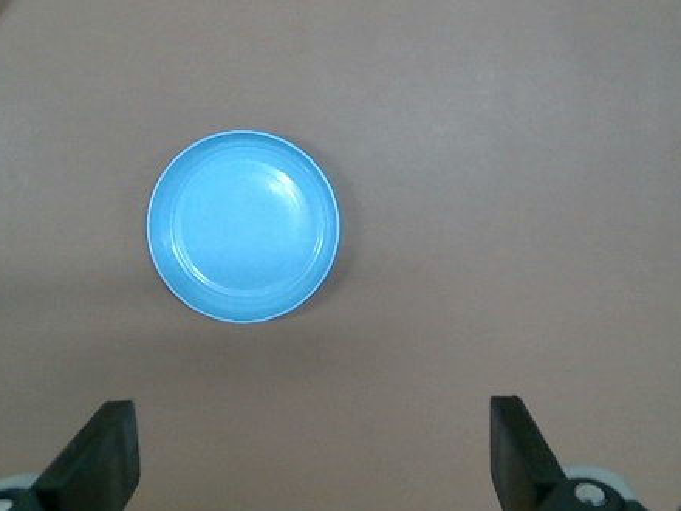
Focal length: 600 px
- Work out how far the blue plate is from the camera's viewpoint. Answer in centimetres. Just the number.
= 63.0
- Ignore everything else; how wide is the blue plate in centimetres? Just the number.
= 19.5
